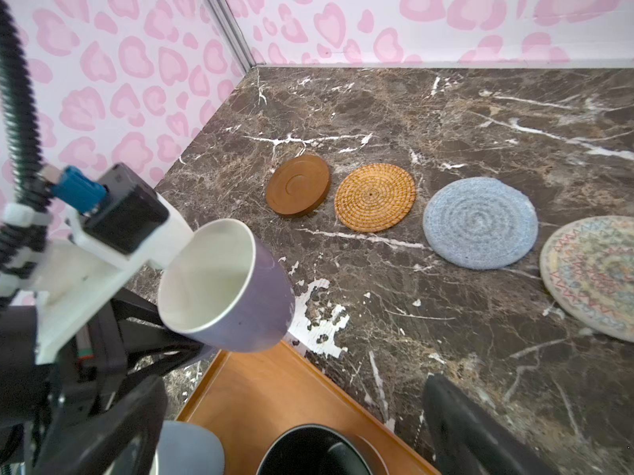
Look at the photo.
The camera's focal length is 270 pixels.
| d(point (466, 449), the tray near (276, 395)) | 25.9 centimetres |
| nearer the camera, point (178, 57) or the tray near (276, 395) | The tray near (276, 395) |
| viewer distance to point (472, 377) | 25.3 centimetres |
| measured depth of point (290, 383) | 29.5 centimetres |
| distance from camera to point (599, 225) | 27.3 centimetres |
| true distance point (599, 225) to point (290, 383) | 33.3 centimetres |
